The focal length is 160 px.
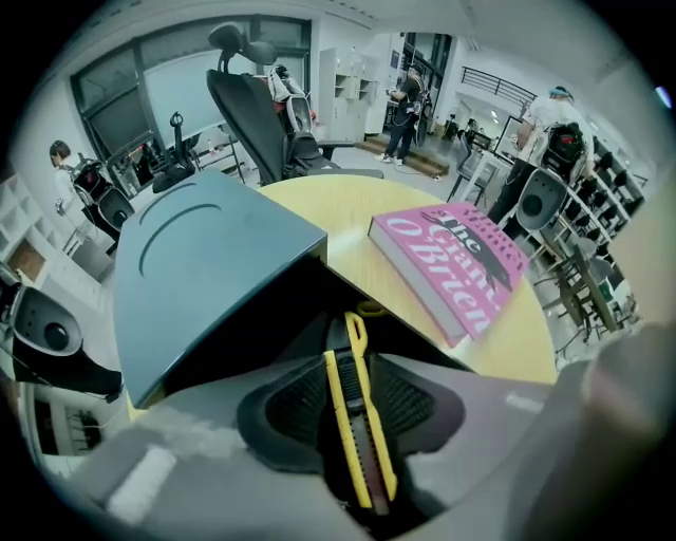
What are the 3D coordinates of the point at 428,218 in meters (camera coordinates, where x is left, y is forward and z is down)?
(-0.116, 0.192, -0.075)

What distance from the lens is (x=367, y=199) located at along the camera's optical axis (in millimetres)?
254

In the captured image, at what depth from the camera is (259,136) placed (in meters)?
0.391

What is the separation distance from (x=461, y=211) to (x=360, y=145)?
3.381m

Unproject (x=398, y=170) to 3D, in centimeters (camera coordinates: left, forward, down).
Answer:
(-87.0, 210.6, -157.7)

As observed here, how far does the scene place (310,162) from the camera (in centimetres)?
68.6

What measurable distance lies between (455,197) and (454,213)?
2.321 meters

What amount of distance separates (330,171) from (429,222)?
375mm

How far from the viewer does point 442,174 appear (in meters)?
2.133

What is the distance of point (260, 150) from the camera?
15.38 inches

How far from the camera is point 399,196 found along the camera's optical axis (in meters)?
0.275

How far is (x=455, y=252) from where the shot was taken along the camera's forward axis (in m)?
0.163

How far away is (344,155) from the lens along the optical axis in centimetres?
233.0

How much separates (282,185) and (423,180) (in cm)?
248.9

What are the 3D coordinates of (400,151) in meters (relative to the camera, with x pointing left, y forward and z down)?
(-0.985, 2.181, -2.040)

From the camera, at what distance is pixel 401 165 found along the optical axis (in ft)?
7.414
